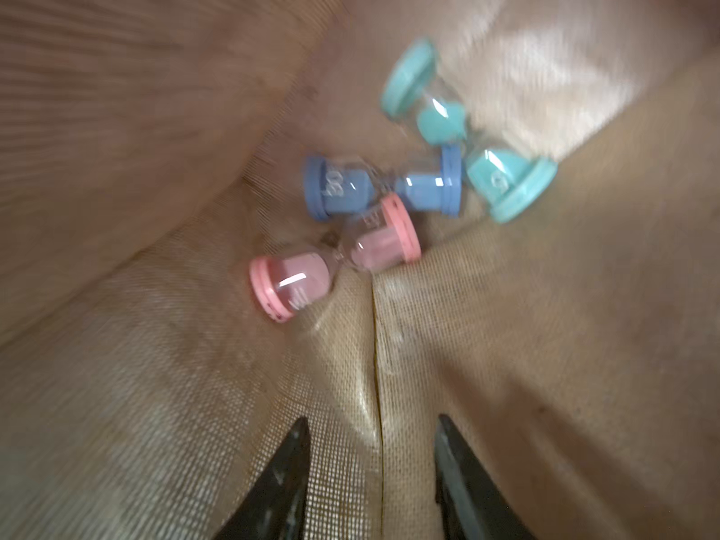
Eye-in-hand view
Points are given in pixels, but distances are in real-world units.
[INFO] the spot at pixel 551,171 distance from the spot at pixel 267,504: 0.167m
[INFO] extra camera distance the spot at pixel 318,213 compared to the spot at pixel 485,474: 0.135m
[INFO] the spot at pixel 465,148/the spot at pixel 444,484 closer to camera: The spot at pixel 444,484
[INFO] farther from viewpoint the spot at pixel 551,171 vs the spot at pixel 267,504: The spot at pixel 551,171
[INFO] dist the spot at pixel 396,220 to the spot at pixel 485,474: 0.134m
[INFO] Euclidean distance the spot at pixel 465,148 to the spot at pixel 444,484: 0.162m
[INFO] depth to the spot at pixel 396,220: 0.184m
